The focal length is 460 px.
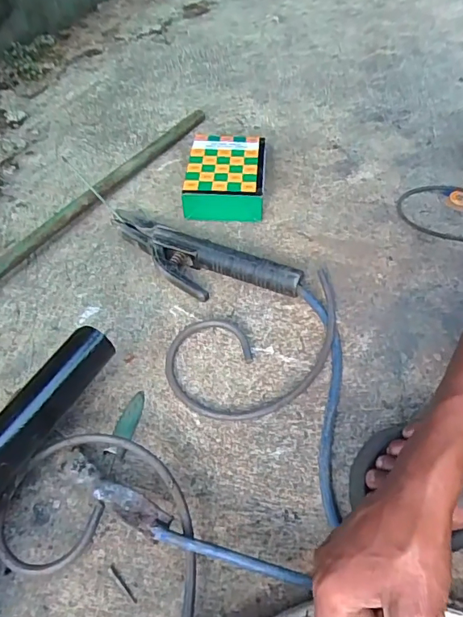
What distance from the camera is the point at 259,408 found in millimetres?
481

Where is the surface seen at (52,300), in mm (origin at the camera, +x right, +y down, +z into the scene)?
(-226, -11, 583)

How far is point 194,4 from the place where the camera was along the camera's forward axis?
3.837ft

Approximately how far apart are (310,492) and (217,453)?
3.74 inches

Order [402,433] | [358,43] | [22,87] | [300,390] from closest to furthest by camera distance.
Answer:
[402,433]
[300,390]
[22,87]
[358,43]

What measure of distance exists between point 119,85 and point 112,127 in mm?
157

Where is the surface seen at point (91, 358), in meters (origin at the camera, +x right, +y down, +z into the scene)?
(-0.132, 0.047, 0.436)

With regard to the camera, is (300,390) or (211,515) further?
(300,390)

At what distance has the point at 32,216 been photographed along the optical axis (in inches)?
26.98

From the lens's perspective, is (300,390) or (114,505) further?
(300,390)

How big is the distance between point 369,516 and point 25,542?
30.7 cm

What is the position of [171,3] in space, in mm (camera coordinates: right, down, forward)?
(-152, -771, 1173)

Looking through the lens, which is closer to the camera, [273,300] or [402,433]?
[402,433]

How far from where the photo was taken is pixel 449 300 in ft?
1.870

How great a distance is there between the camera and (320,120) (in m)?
0.842

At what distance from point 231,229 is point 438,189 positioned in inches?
12.86

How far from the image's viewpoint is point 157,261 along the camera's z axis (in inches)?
23.49

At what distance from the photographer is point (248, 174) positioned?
2.155 feet

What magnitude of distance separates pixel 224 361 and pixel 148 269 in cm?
17.7

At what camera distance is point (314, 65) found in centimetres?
98.2

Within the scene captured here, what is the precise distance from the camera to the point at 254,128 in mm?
824

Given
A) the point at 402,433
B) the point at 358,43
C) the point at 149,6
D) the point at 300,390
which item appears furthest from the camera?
the point at 149,6

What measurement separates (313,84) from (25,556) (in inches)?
35.87
